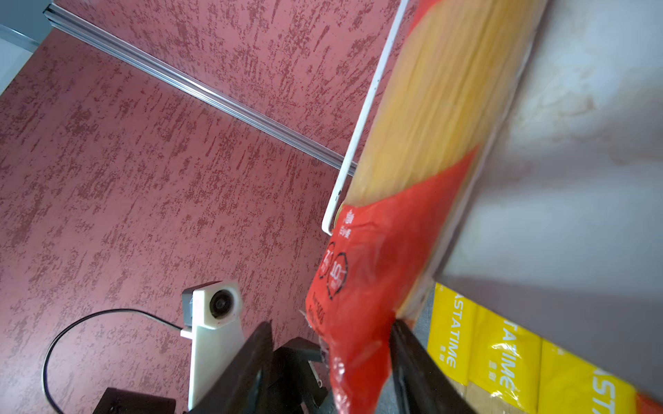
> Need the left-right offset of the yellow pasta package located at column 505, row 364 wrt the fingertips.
right 242 mm
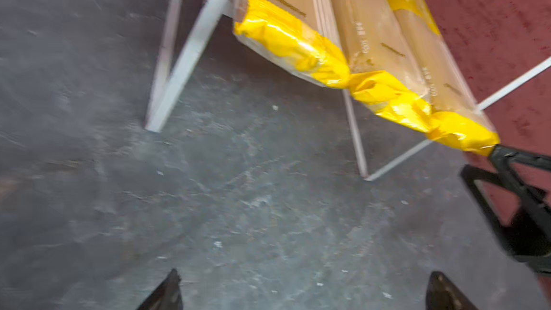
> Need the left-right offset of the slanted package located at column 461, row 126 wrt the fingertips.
right 128 mm
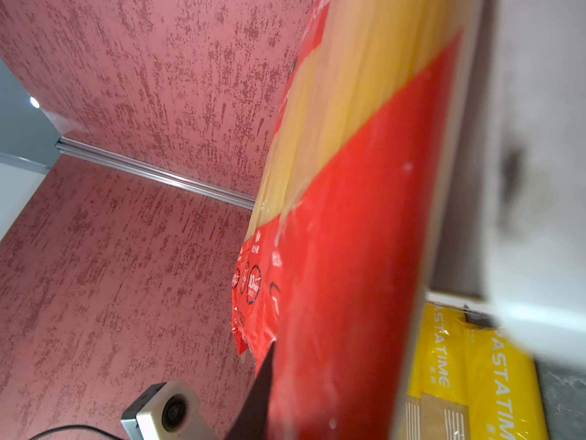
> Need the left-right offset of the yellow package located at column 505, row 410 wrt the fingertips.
right 240 mm
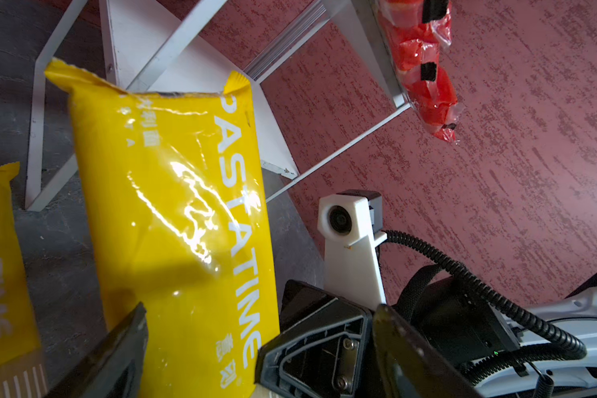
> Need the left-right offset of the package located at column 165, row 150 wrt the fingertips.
left 37 mm
